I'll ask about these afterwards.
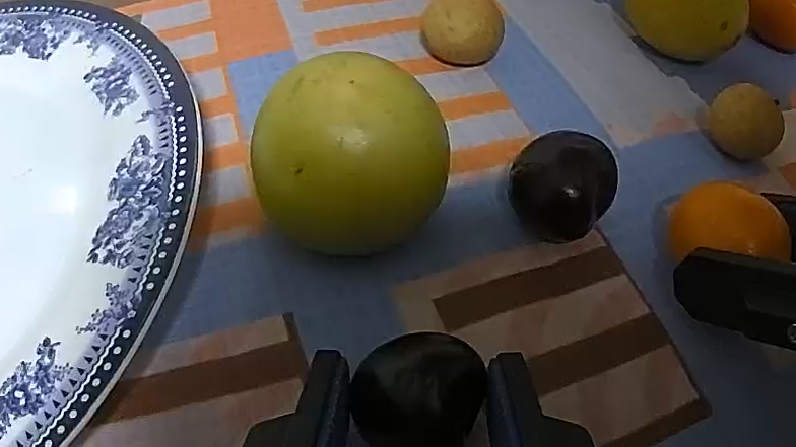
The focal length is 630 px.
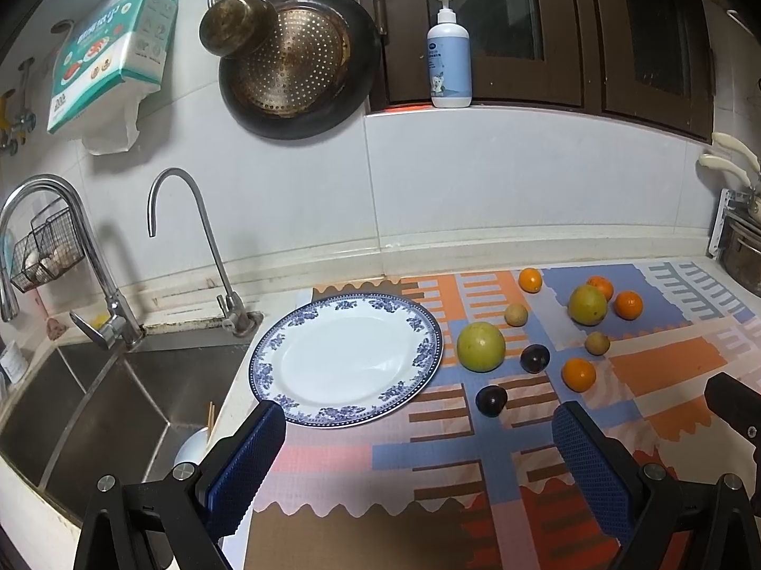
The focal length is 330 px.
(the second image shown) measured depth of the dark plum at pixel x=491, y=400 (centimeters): 26.7
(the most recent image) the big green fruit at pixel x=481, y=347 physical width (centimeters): 4.9
